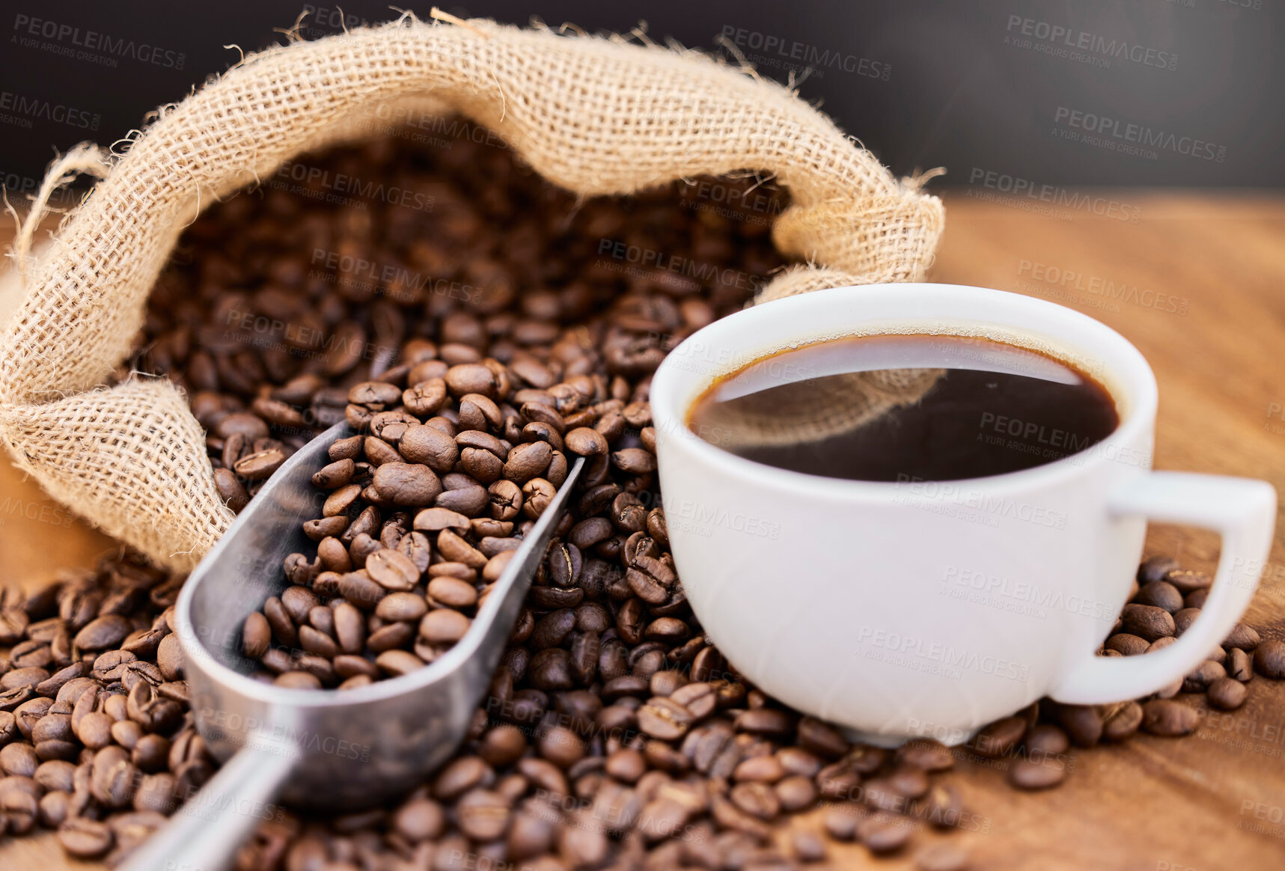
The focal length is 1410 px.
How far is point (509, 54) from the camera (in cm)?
34.2
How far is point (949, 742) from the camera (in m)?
0.267
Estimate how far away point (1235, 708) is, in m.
0.282
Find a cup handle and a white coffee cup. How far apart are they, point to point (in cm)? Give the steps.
Cup handle: at (1226, 593), depth ≈ 24.1 cm
White coffee cup: at (944, 546), depth ≈ 23.2 cm
Offset across the image ≈ 5.1 cm
Depth offset = 24.1 - 23.2 = 0.9 cm
Straight-line distance = sqrt(offset across the image^2 + depth offset^2) = sqrt(5.1^2 + 0.9^2) = 5.2 cm
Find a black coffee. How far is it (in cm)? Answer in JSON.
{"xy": [903, 408], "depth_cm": 29.3}
